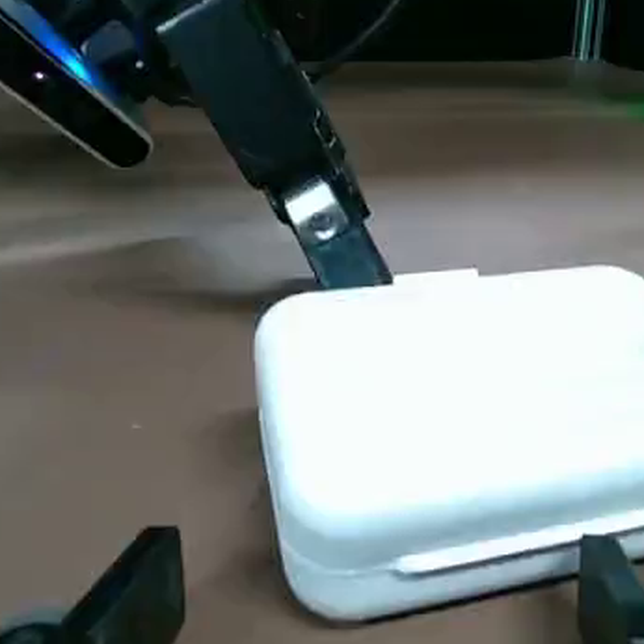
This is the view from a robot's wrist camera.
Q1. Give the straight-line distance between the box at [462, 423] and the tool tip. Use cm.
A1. About 3.4 centimeters

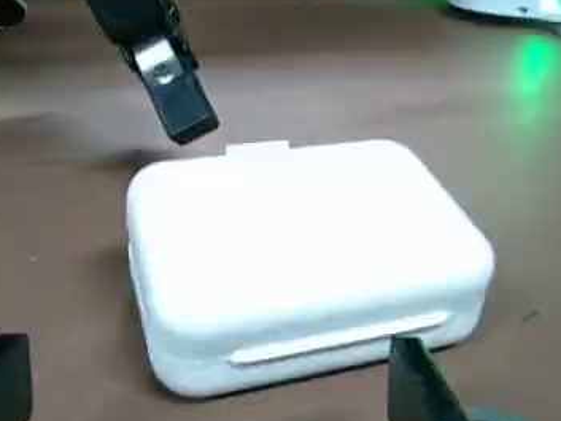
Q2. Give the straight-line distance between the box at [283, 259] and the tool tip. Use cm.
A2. About 3.4 centimeters

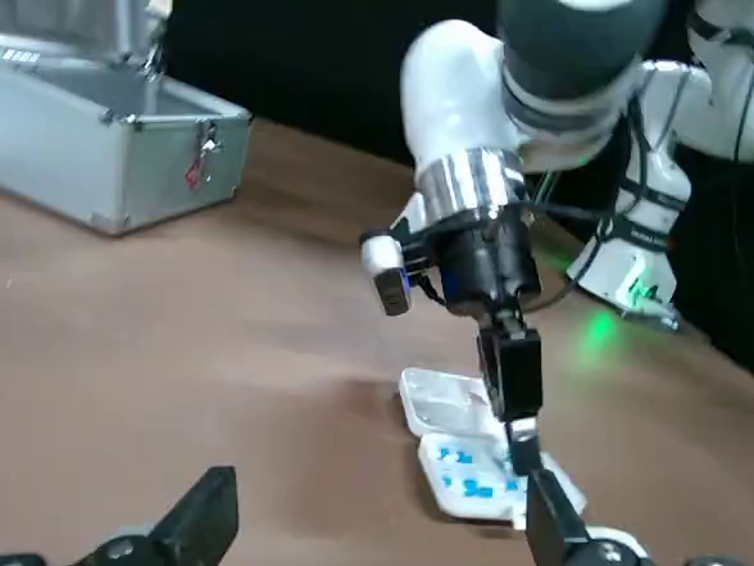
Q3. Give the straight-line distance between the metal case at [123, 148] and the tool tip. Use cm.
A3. About 43.7 centimeters

